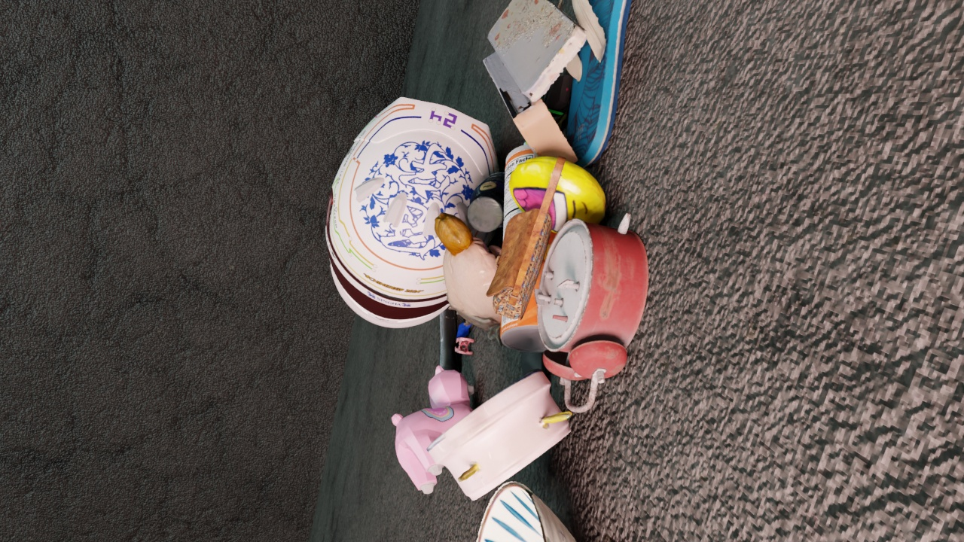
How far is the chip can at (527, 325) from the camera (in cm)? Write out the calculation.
Edge pixels: (520, 146), (522, 352)
True size across the line of sight ≈ 20.9 cm
Size in the image = √((522 − 520)² + (352 − 146)²) = 206 px
Focal length ≈ 690 px
Distance from the camera = focal length × true size / size in the image = 690 × 20.9 / 206 = 70.0 cm
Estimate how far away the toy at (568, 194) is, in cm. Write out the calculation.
Edge pixels: (516, 167), (602, 219)
True size across the line of sight ≈ 9.1 cm
Size in the image = √((602 − 516)² + (219 − 167)²) = 100 px
Distance from the camera = focal length × true size / size in the image = 690 × 9.1 / 100 = 62.8 cm
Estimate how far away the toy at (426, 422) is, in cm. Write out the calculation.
Edge pixels: (461, 373), (411, 479)
True size across the line of sight ≈ 14.5 cm
Size in the image = √((461 − 411)² + (479 − 373)²) = 117 px
Distance from the camera = focal length × true size / size in the image = 690 × 14.5 / 117 = 85.5 cm
